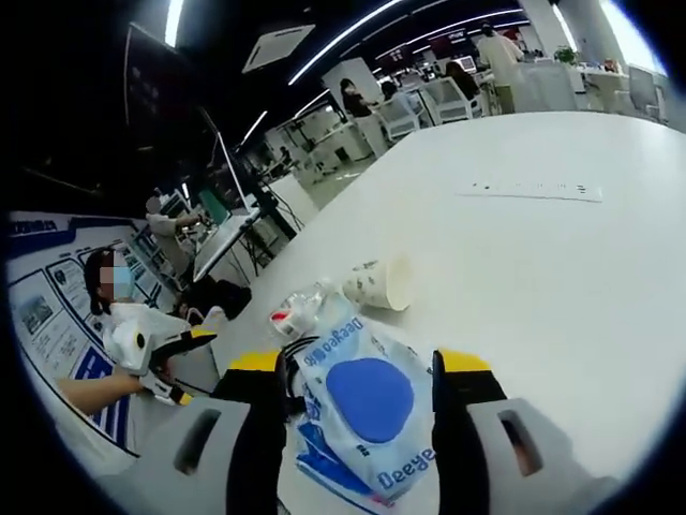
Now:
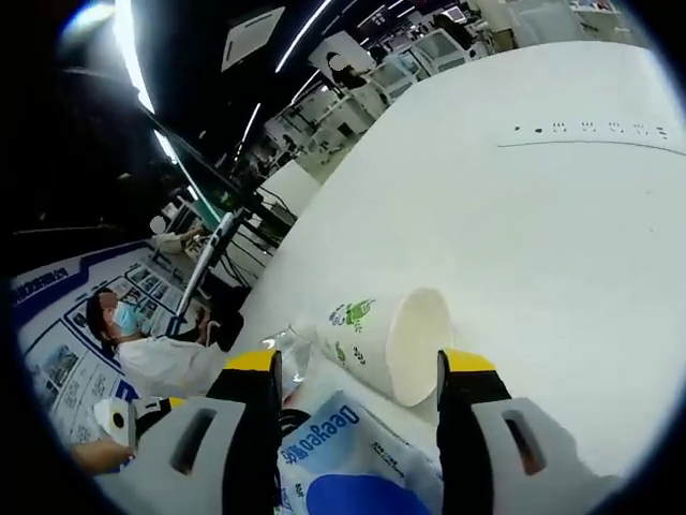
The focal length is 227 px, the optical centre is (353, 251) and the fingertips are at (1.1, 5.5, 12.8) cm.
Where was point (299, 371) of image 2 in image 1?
[320, 311]
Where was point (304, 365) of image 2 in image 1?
[323, 308]
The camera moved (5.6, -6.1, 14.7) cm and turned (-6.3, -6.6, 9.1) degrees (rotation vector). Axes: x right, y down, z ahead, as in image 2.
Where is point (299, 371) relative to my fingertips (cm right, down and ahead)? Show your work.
Match in image 1: (320, 311)
Lens distortion: too large to triangulate
Depth by eye ≈ 20.1 cm
Right of the camera ≈ -5.5 cm
Down from the camera ≈ 12.2 cm
Offset = (right, down, depth) − fingertips = (-5.5, 12.2, 20.1) − (1.1, 5.5, 12.8) = (-6.6, 6.7, 7.3) cm
Would closing now pinch that exact spot? no
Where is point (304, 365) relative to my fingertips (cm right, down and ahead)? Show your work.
Match in image 1: (323, 308)
Lens distortion: too large to triangulate
Depth by eye ≈ 21.3 cm
Right of the camera ≈ -5.2 cm
Down from the camera ≈ 12.0 cm
Offset = (right, down, depth) − fingertips = (-5.2, 12.0, 21.3) − (1.1, 5.5, 12.8) = (-6.3, 6.5, 8.5) cm
Would closing now pinch that exact spot? no
